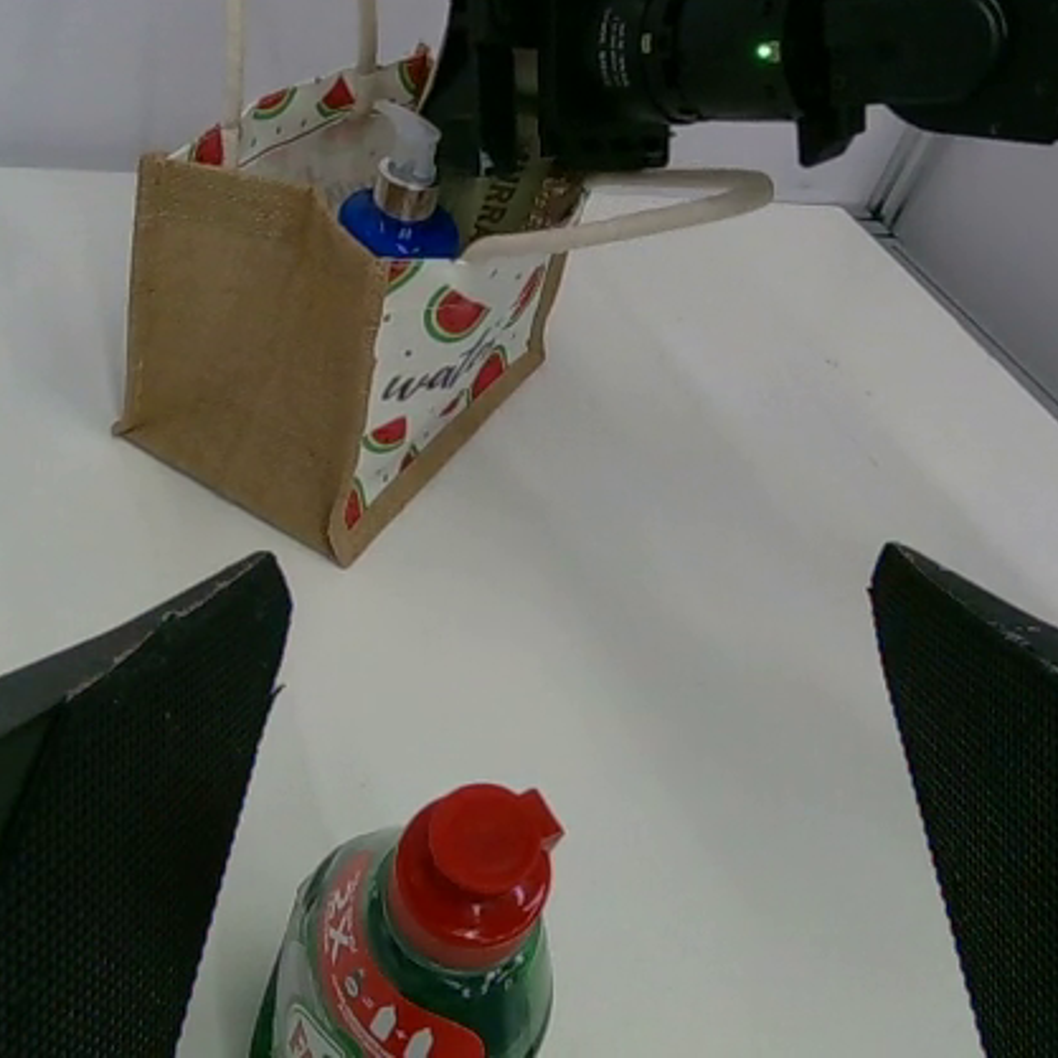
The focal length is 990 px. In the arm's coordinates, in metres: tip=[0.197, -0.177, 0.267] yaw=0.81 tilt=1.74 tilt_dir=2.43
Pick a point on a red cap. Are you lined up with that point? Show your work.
Red cap: pixel (470, 874)
Going straight down, the gripper lands at: (489, 787)
Gap right in the image ≈ -0.002 m
Gap up in the image ≈ -0.017 m
Image right, in the arm's axes = (cos(yaw), sin(yaw)) = (cos(0.81), sin(0.81)) = (0.689, 0.724)
Image up, in the arm's axes = (-sin(yaw), cos(yaw)) = (-0.724, 0.689)
Move = gap right × image right + gap up × image up = -0.002 × (0.689, 0.724) + (-0.017) × (-0.724, 0.689) = (0.011, -0.013) m
New position = tip + move = (0.197, -0.177) + (0.011, -0.013) = (0.208, -0.190) m
Length of the move = √(0.011² + (-0.013)²) = 0.017 m
Lined up (within 0.02 m)? 0.017 < 0.02, so yes
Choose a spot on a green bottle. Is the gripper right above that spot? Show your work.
Green bottle: pixel (414, 950)
Going straight down, the gripper lands at: (489, 787)
Gap right in the image ≈ -0.008 m
Gap up in the image ≈ -0.022 m
Image right, in the arm's axes = (cos(yaw), sin(yaw)) = (cos(0.81), sin(0.81)) = (0.689, 0.724)
Image up, in the arm's axes = (-sin(yaw), cos(yaw)) = (-0.724, 0.689)
Move = gap right × image right + gap up × image up = -0.008 × (0.689, 0.724) + (-0.022) × (-0.724, 0.689) = (0.010, -0.021) m
New position = tip + move = (0.197, -0.177) + (0.010, -0.021) = (0.207, -0.198) m
Length of the move = √(0.010² + (-0.021)²) = 0.023 m
Lined up (within 0.02 m)? 0.023 ≥ 0.02, so no
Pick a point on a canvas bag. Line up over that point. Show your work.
Canvas bag: pixel (308, 374)
Going straight down, the gripper lands at: (489, 787)
Gap right in the image ≈ -0.074 m
Gap up in the image ≈ 0.246 m
Image right, in the arm's axes = (cos(yaw), sin(yaw)) = (cos(0.81), sin(0.81)) = (0.689, 0.724)
Image up, in the arm's axes = (-sin(yaw), cos(yaw)) = (-0.724, 0.689)
Move = gap right × image right + gap up × image up = -0.074 × (0.689, 0.724) + 0.246 × (-0.724, 0.689) = (-0.229, 0.116) m
New position = tip + move = (0.197, -0.177) + (-0.229, 0.116) = (-0.032, -0.061) m
Length of the move = √((-0.229)² + 0.116²) = 0.257 m
Lined up before the move (within 0.02 m)? 0.257 ≥ 0.02, so no
